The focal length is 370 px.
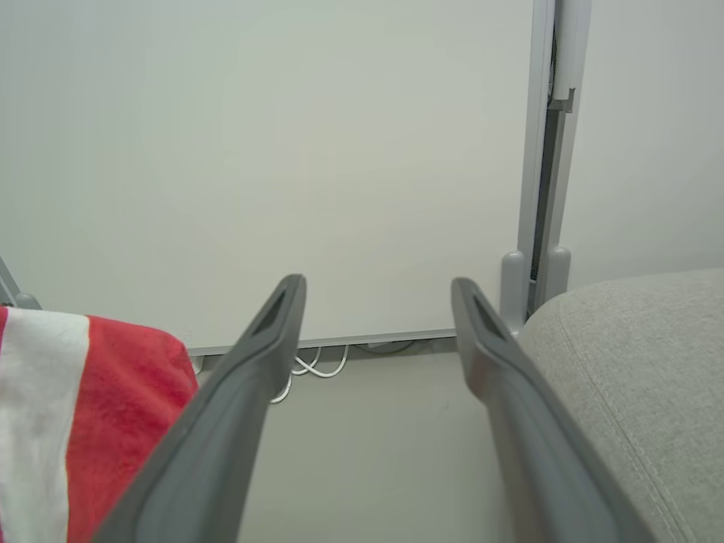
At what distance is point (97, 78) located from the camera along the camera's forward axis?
1.805 ft

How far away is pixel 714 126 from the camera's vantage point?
519 mm

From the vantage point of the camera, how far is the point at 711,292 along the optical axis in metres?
0.300

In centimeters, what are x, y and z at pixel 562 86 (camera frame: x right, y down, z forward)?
(29.2, -27.1, 51.6)

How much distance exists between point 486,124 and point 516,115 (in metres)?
0.045

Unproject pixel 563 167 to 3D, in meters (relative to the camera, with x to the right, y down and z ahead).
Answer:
(0.322, -0.167, 0.570)

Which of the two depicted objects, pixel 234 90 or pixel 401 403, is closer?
pixel 234 90

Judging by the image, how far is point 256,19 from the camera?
1.644 ft

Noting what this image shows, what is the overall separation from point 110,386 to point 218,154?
0.470 metres

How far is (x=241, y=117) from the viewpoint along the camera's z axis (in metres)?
0.565

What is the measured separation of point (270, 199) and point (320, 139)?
133mm

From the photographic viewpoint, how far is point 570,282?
0.674m

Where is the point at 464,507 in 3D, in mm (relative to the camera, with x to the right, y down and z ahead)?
(146, 337, 513)

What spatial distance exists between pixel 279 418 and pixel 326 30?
647 mm

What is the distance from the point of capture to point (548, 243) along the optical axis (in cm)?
63.6

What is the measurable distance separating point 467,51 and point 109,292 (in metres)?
0.768

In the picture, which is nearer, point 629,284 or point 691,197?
point 629,284

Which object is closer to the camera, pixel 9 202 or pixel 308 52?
pixel 308 52

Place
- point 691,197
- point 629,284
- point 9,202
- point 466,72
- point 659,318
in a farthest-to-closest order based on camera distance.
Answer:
point 9,202
point 691,197
point 466,72
point 629,284
point 659,318

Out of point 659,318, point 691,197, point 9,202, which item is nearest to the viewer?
point 659,318

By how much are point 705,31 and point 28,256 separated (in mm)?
1178

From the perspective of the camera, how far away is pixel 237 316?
0.748 meters

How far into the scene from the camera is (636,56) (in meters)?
0.486
